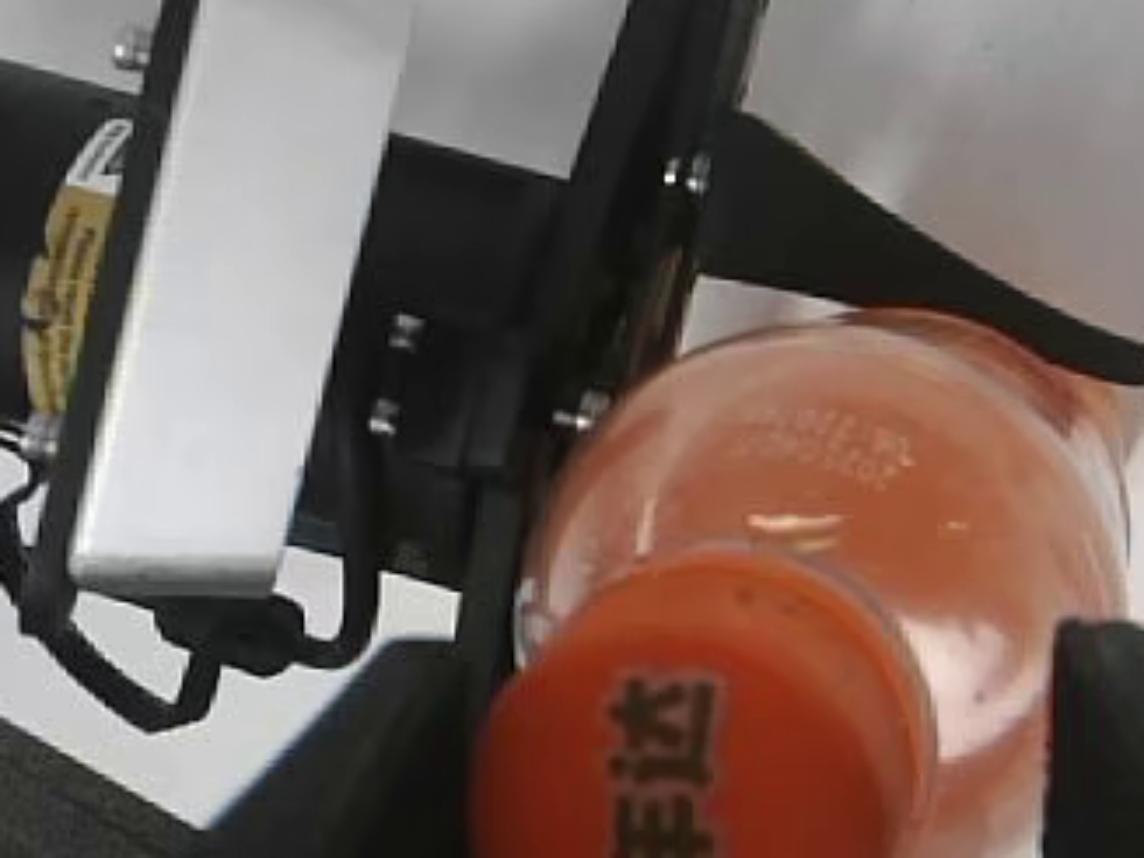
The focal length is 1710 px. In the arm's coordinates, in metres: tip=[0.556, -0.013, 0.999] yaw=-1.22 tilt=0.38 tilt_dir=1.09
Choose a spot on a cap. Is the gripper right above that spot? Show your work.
Cap: at (704, 821)
Spot straight below the gripper: (761, 760)
Error right in the picture: about -0.001 m
Error up in the picture: about -0.001 m
Picture right, in the arm's axes = (cos(yaw), sin(yaw)) = (cos(-1.22), sin(-1.22)) = (0.344, -0.939)
Picture up, in the arm's axes = (-sin(yaw), cos(yaw)) = (0.939, 0.344)
Move = error right * picture right + error up * picture up = -0.001 * (0.344, -0.939) + (-0.001) * (0.939, 0.344) = (-0.001, 0.001) m
New position = tip + move = (0.556, -0.013) + (-0.001, 0.001) = (0.555, -0.012) m
Length of the move = sqrt((-0.001)^2 + 0.001^2) = 0.001 m
Lined up (within 0.02 m)? 0.001 < 0.02, so yes
